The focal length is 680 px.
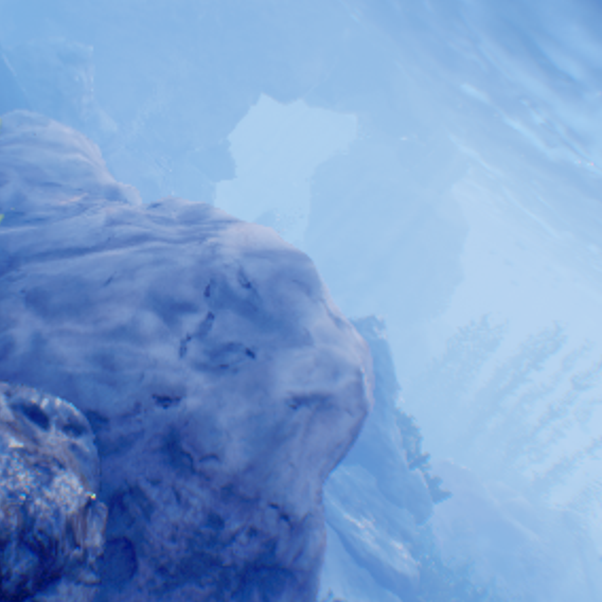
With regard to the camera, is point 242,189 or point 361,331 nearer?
point 361,331

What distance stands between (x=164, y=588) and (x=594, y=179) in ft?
80.7

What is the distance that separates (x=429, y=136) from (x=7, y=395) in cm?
3302

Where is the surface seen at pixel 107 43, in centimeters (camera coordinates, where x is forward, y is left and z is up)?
(2654, 815, 1087)

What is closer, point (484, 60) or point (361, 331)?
point (361, 331)

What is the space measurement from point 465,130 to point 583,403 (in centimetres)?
1379

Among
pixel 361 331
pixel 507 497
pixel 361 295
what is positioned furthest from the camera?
pixel 361 295

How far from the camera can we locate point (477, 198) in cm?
5312

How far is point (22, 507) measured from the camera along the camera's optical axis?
14.5ft

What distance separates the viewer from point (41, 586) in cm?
438

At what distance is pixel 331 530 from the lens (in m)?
15.4

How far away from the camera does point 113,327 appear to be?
23.1 feet

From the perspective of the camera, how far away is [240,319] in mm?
7720

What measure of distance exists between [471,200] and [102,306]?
52574mm

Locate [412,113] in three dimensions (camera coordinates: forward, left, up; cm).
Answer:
(3356, -512, 920)

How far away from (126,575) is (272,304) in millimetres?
3212

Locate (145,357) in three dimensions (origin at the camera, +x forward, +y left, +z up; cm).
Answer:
(685, 162, -56)

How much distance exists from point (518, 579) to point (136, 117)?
22.2 m

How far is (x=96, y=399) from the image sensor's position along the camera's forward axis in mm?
6464

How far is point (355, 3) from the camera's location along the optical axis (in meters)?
26.2

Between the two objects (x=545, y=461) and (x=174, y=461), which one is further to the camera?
(x=545, y=461)

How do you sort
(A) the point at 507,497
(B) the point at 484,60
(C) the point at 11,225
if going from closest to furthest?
(C) the point at 11,225 → (B) the point at 484,60 → (A) the point at 507,497

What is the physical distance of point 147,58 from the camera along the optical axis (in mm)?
27658
